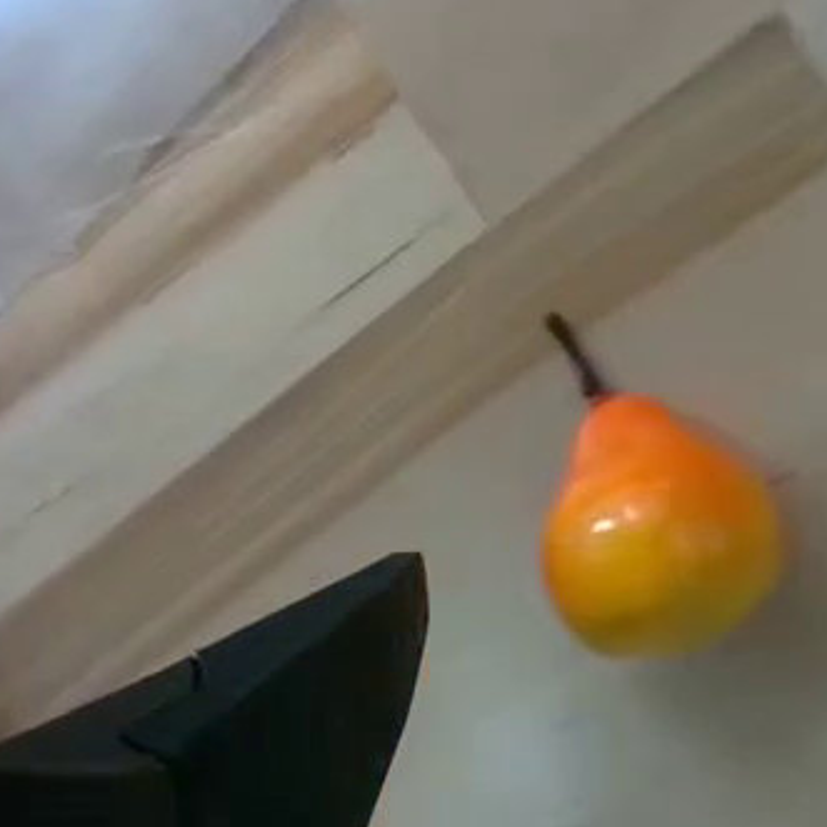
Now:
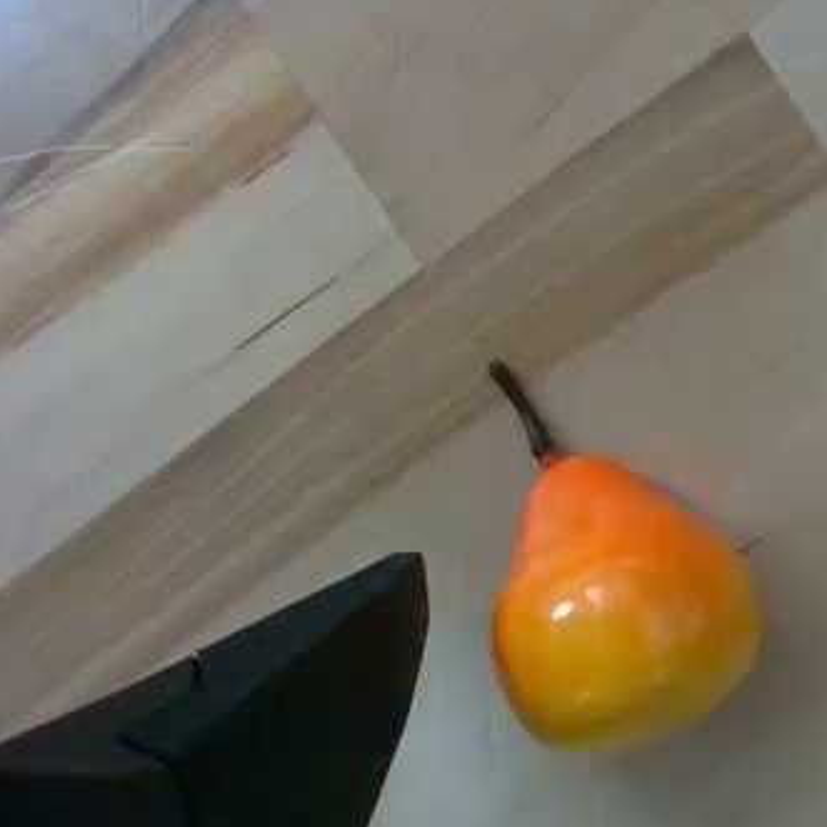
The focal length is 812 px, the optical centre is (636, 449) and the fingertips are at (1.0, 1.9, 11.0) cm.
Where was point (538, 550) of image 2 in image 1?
[583, 474]
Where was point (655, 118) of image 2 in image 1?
[694, 92]
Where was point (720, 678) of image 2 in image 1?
[742, 595]
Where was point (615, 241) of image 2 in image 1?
[659, 202]
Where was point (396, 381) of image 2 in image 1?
[465, 329]
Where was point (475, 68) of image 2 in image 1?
[536, 52]
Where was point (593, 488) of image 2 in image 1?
[634, 424]
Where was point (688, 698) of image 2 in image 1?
[713, 612]
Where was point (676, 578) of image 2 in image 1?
[703, 501]
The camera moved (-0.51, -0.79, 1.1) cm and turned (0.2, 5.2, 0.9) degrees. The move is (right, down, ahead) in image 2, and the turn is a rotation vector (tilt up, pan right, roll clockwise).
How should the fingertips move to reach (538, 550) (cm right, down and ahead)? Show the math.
Match in image 1: (583, 474)
Lens distortion: small
Without the rotation = (583, 474) rotated by (-0.2, -5.2, -0.9) degrees = (509, 479)
Disparity in y = 479 - 550 = -71 px
Pixels from centre = 479 - 449 = 30 px
Depth = (focal length × move down - pixels from centre × move ahead) / disparity = (812 × (-0.79) - 30 × 1.1) / (-71) = (-641.48 - 33) / (-71) = -674.48 / (-71) = 9.5 cm
Right of the camera = (x - centre x) × depth / focal length = (538 - 636) × 9.5 / 812 = -1.1 cm
Down from the camera = (y - centre y) × depth / focal length = (550 - 449) × 9.5 / 812 = 1.2 cm
From the fingertips = (right, down, depth) - fingertips = (-1.1, 1.2, 9.5) - (1.0, 1.9, 11.0) = (-2.1, -0.7, -1.5) cm
Is that point where the fingertips would close? maybe
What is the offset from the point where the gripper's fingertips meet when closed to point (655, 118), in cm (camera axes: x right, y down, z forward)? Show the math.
Match in image 1: (694, 92)
Lens distortion: small
Without the rotation = (694, 92) rotated by (-0.2, -5.2, -0.9) degrees = (615, 96)
Disparity in x = 615 - 655 = -40 px
Pixels from centre = 615 - 636 = -21 px
Depth = (focal length × move right - pixels from centre × move ahead) / disparity = (812 × (-0.51) - (-21) × 1.1) / (-40) = (-414.12 - (-23.1)) / (-40) = -391.02 / (-40) = 9.8 cm
Right of the camera = (x - centre x) × depth / focal length = (655 - 636) × 9.8 / 812 = 0.2 cm
Down from the camera = (y - centre y) × depth / focal length = (118 - 449) × 9.8 / 812 = -4.0 cm
From the fingertips = (right, down, depth) - fingertips = (0.2, -4.0, 9.8) - (1.0, 1.9, 11.0) = (-0.8, -5.9, -1.2) cm
Is that point where the fingertips would close? no
